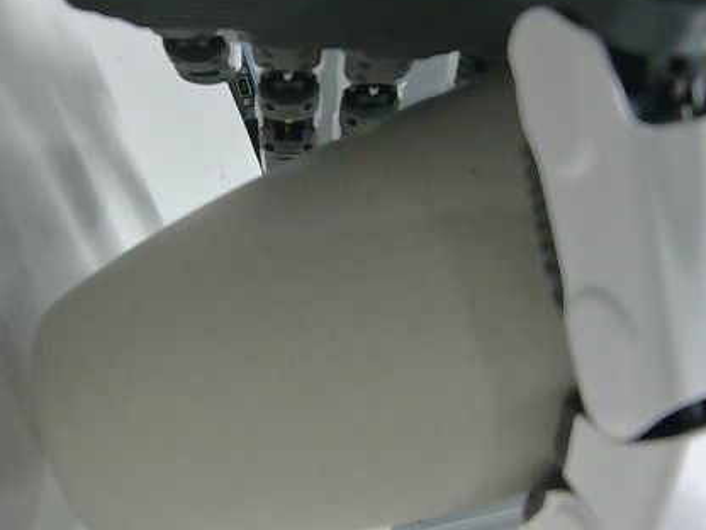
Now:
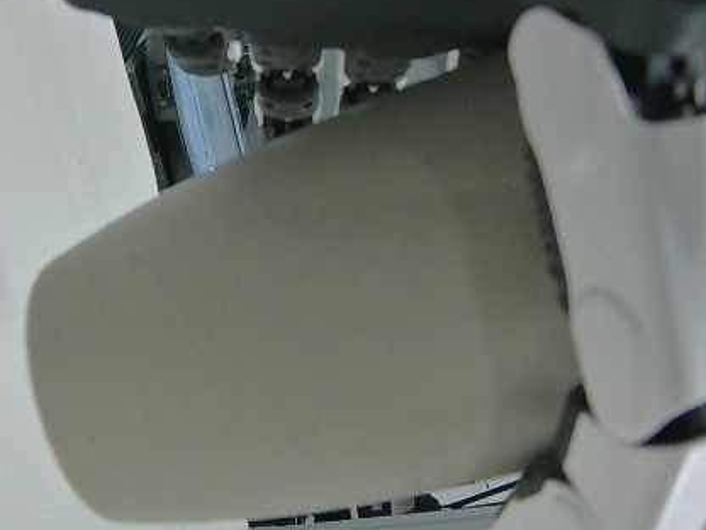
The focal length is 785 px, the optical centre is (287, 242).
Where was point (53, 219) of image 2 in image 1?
hidden
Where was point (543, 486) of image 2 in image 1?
on the gripper
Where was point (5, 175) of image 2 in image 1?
[184, 206]
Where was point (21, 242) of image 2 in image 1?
hidden
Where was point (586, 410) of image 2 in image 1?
on the gripper
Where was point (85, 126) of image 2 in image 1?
[214, 141]
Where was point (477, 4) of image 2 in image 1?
on the gripper
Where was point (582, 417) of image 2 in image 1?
on the gripper
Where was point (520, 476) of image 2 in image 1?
on the gripper
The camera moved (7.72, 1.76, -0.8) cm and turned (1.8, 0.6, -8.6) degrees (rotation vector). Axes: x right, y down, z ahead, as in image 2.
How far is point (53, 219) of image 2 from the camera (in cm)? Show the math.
In image 1: hidden, so can't triangulate
Depth by eye ≈ 38.2 cm
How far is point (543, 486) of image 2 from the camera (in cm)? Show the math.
In image 1: it moves with the camera, so can't triangulate
Depth by eye ≈ 10.0 cm
